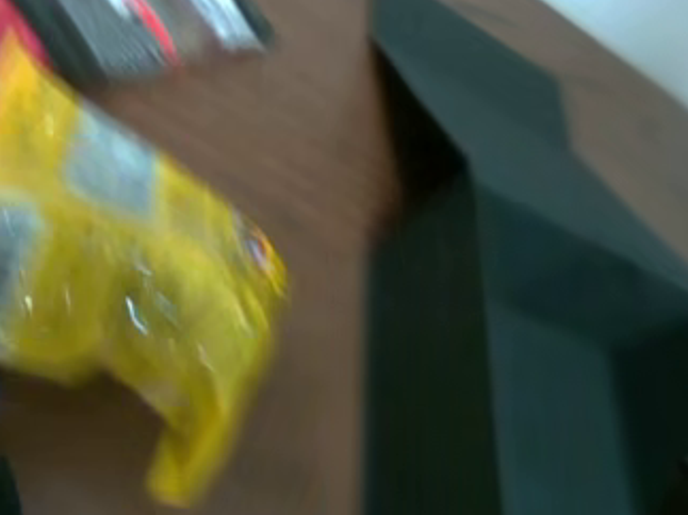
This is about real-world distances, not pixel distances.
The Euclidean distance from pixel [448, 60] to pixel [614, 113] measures 7.9 inches.
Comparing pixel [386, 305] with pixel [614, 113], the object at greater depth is pixel [614, 113].
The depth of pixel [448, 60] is 18.9 inches.
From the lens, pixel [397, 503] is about 11.0 inches away.
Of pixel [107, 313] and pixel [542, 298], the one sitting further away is pixel [542, 298].
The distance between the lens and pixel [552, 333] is 16.5 inches.
